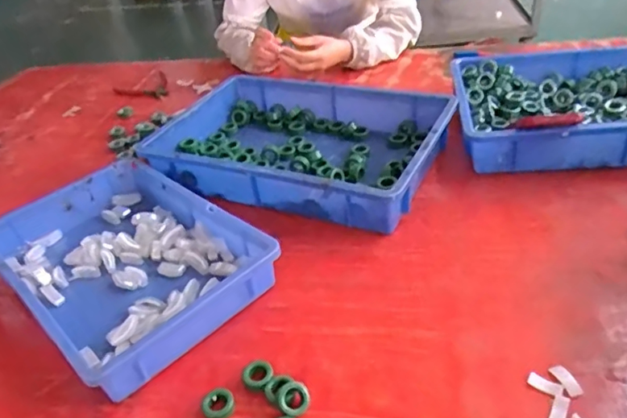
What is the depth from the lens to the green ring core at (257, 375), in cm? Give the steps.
Edges: (241, 375), (273, 375)
Real span across the line of sight ≈ 3.2 cm
Span in the image = 273 − 241 = 32 px
Focal length ≈ 530 px
Distance from the camera = focal length × real span / span in the image = 530 × 3.2 / 32 = 53.0 cm
